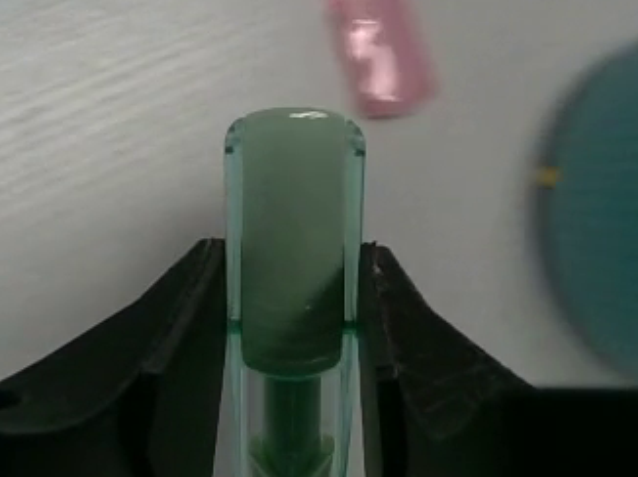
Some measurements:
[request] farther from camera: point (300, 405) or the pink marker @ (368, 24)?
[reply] the pink marker @ (368, 24)
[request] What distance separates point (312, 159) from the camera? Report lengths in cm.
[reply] roughly 14.0 cm
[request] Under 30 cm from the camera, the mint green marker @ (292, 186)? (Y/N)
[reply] Y
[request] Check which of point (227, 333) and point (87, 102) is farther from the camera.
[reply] point (87, 102)
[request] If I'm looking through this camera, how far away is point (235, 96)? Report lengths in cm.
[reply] roughly 26.2 cm
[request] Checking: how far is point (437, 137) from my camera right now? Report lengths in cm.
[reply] roughly 28.3 cm
